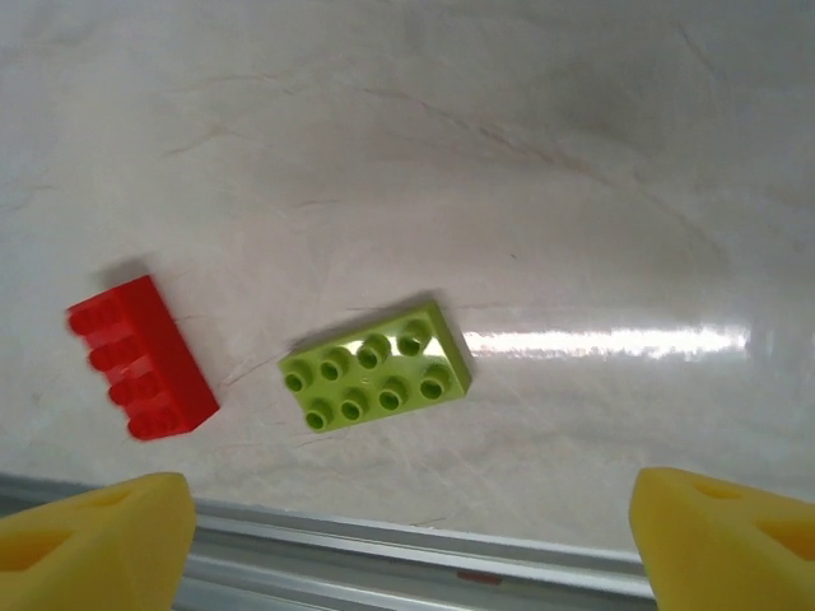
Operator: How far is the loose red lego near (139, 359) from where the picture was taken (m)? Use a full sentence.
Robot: The depth of the loose red lego near (139, 359) is 0.194 meters.
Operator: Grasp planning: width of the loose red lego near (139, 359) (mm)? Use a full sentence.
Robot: The real width of the loose red lego near (139, 359) is roughly 35 millimeters.
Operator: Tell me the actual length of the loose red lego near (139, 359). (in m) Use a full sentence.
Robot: The object referred to as the loose red lego near (139, 359) is roughly 0.063 meters long.
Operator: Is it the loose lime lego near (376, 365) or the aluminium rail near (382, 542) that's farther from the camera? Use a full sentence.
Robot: Out of the loose lime lego near (376, 365) and the aluminium rail near (382, 542), the one further from the camera is the aluminium rail.
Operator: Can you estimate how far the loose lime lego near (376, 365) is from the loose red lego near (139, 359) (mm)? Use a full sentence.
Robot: As the crow flies, the loose red lego near (139, 359) to the loose lime lego near (376, 365) is 100 millimeters.
